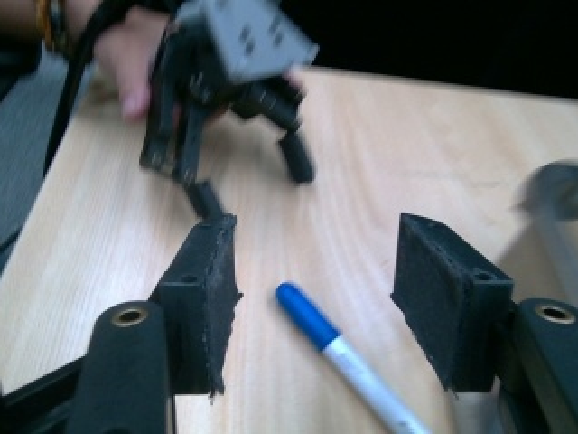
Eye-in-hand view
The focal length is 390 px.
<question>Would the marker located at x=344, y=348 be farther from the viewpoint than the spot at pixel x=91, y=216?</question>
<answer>No.</answer>
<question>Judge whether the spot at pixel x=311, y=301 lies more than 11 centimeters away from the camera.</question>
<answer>Yes.</answer>
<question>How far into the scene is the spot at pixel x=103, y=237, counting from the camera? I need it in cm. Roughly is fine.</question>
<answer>Maybe 26 centimeters.</answer>
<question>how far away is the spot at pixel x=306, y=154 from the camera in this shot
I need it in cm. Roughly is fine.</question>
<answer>Its depth is about 30 centimeters.</answer>
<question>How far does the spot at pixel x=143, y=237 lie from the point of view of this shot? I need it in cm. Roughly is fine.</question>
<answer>I'd say 26 centimeters.</answer>
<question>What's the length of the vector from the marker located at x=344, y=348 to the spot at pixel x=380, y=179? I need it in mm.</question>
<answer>The distance is about 163 millimeters.</answer>
